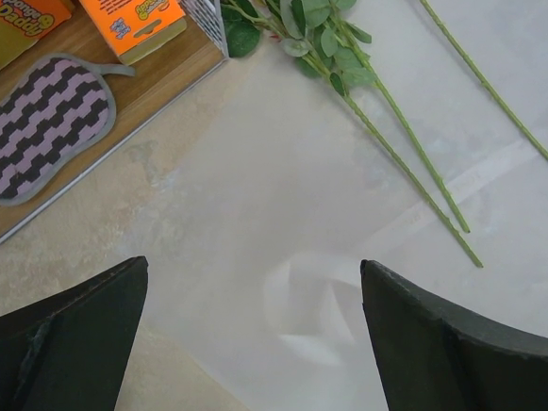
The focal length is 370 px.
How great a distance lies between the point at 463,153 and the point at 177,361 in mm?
362

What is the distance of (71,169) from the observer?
35.0 cm

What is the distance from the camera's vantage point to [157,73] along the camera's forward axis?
0.361 meters

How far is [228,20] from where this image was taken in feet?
1.220

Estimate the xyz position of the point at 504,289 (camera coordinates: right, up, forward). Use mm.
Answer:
(240, -88, 380)

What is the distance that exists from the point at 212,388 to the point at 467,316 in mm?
324

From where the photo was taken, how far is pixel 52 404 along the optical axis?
0.084m

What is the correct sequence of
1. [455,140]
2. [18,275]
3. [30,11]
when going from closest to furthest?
[30,11] → [18,275] → [455,140]

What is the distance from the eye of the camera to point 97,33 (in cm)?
36.0

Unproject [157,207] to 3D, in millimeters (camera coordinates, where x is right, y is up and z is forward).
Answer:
(-115, -2, 365)

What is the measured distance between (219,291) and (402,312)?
0.917 feet

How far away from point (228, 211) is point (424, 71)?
258mm

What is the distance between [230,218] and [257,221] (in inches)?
1.08

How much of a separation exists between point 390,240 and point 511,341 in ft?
1.036

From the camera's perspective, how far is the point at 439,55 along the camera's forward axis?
1.299ft

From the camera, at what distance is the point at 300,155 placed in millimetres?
378

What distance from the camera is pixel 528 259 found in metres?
0.385

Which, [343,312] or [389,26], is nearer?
[343,312]

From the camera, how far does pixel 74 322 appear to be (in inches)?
3.65

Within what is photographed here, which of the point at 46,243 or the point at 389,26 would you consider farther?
the point at 389,26

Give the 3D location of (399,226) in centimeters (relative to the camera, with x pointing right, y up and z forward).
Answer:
(12.9, -2.2, 37.8)

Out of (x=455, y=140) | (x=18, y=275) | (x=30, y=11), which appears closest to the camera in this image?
(x=30, y=11)

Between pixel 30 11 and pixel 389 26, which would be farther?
pixel 389 26
